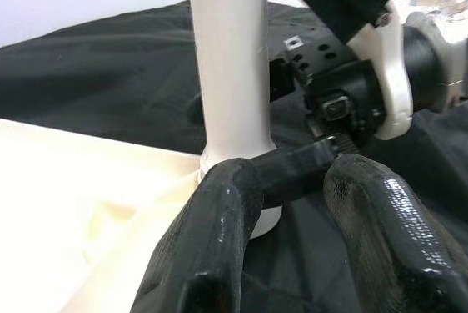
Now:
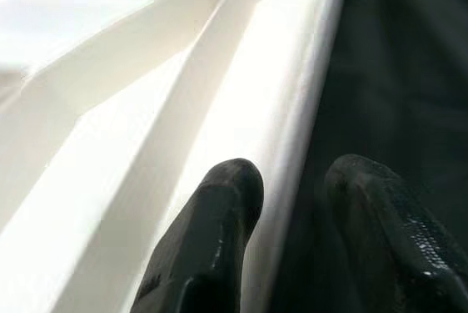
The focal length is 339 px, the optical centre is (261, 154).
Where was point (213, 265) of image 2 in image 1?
on the gripper
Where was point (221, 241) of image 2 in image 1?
on the gripper
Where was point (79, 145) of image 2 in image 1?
out of view
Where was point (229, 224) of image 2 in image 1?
on the gripper
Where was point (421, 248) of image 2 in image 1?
on the gripper
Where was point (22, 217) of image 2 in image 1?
out of view
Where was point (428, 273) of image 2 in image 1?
on the gripper
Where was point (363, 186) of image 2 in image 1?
on the gripper
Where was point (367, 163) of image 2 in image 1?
on the gripper
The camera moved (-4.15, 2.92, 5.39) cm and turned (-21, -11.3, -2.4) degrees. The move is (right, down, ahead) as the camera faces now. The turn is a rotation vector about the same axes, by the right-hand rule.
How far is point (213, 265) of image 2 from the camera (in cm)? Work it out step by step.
Same point in image 1: it moves with the camera, so can't triangulate
Depth by eye: about 5.8 cm
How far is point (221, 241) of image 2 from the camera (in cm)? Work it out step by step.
Same point in image 1: it moves with the camera, so can't triangulate
Depth by eye: about 6.2 cm
